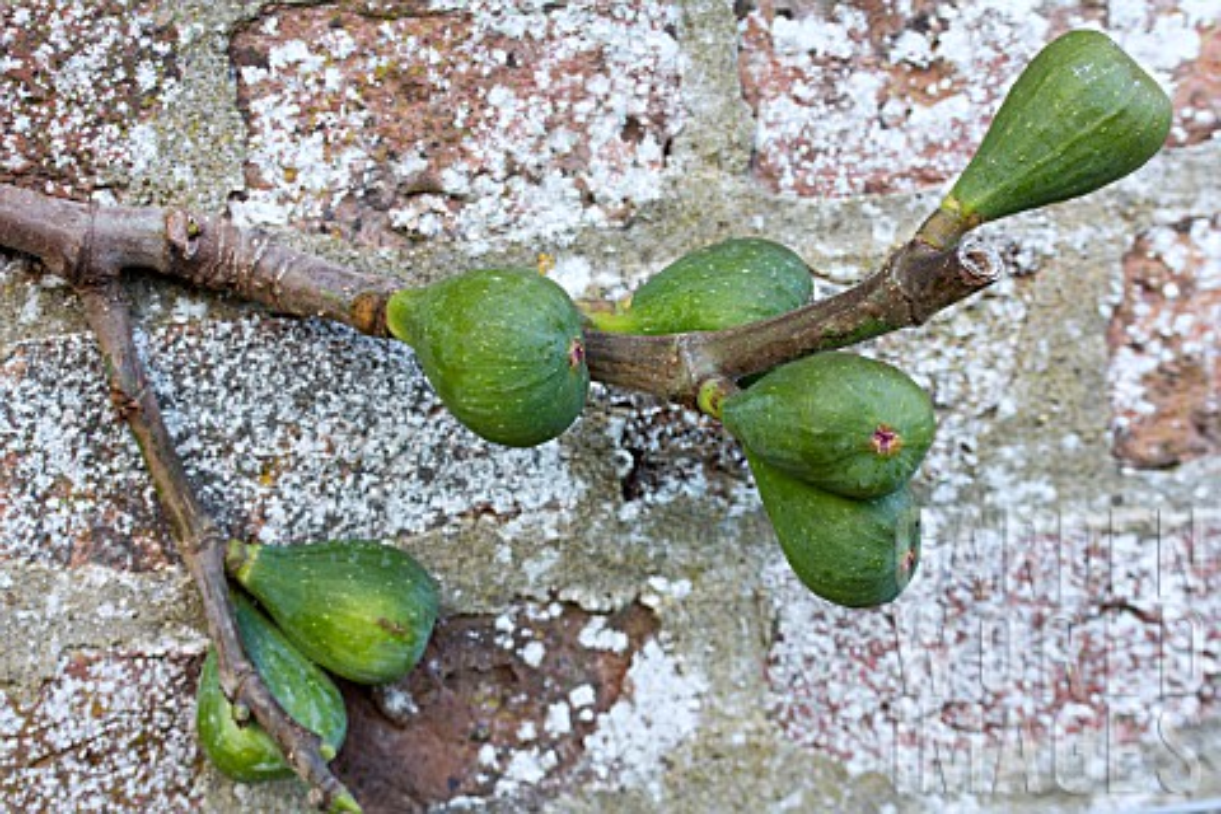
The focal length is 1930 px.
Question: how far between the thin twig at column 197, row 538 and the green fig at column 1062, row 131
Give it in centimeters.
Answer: Approx. 23.5cm

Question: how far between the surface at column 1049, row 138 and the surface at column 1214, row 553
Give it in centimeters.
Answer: Approx. 16.0cm

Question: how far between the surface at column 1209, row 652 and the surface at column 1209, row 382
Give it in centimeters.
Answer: Approx. 7.3cm

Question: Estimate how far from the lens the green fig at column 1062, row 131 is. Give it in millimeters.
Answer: Approx. 417mm

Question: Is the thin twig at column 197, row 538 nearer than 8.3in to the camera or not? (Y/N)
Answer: N

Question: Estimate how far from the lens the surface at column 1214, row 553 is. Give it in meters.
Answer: Approx. 0.524m

